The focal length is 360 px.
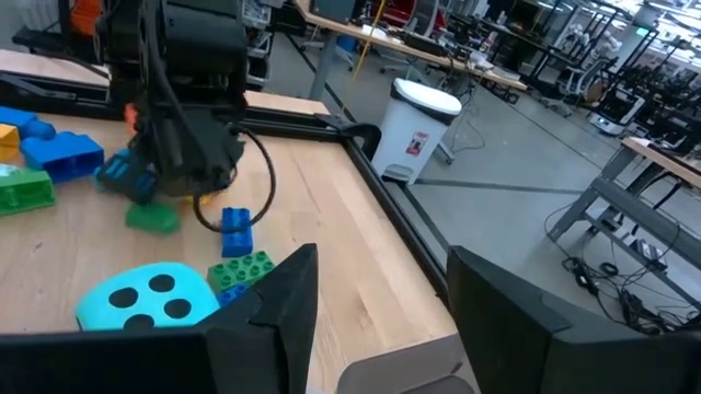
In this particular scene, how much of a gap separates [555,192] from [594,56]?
3.415 meters

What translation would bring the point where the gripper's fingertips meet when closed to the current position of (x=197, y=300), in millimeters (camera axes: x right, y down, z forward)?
(-123, 56, 148)

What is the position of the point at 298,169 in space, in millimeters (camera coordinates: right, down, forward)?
(-88, -50, 584)

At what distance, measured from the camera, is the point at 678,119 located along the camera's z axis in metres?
2.252

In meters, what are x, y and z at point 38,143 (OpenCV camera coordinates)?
(-0.354, -0.063, 0.395)

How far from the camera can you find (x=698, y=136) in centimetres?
201.8

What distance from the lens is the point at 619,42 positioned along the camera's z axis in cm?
508.5

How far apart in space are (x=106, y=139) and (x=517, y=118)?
206.51 inches

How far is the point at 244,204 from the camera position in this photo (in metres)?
0.476

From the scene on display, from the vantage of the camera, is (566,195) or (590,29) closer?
(566,195)

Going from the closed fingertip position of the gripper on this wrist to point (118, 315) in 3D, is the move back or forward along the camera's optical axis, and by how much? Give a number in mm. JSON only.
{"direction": "forward", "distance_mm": 120}

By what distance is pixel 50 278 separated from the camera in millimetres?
313

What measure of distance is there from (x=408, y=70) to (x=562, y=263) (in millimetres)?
3289

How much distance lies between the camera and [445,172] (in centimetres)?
281.0

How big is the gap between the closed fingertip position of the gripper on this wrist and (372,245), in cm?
39.3

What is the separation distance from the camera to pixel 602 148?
4.972 metres

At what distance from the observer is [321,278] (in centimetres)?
41.9

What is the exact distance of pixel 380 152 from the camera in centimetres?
226.6

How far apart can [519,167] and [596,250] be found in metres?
1.073

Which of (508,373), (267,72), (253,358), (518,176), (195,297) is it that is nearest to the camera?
(253,358)

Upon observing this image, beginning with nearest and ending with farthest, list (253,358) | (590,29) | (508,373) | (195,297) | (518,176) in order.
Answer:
(253,358), (508,373), (195,297), (518,176), (590,29)

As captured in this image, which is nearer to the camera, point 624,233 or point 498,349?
point 498,349

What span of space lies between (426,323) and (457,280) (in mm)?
353

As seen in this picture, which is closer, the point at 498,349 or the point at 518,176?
the point at 498,349

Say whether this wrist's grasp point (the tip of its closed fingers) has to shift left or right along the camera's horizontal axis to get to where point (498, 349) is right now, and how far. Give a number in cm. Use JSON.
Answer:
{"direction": "right", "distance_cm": 2.1}

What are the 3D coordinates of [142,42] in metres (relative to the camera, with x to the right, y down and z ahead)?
(-0.160, -0.120, 0.267)

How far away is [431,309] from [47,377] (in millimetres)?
441
